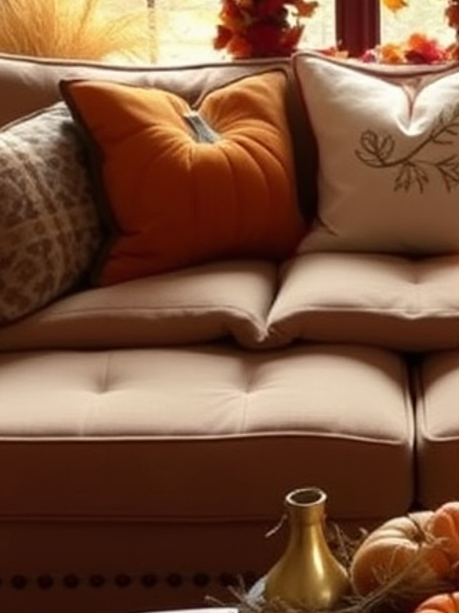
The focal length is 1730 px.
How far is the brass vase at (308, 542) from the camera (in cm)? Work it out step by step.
Opposite edges: (305, 488), (305, 610)
Real span ≈ 12.6 cm
Apparent span = 610 - 488 = 122 px
Distance = focal length × real span / apparent span = 1730 × 12.6 / 122 = 178.7 cm
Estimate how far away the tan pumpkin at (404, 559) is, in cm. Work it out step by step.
Opposite edges: (351, 558), (458, 558)
Real span ≈ 11.5 cm
Apparent span = 458 - 351 = 107 px
Distance = focal length × real span / apparent span = 1730 × 11.5 / 107 = 185.9 cm
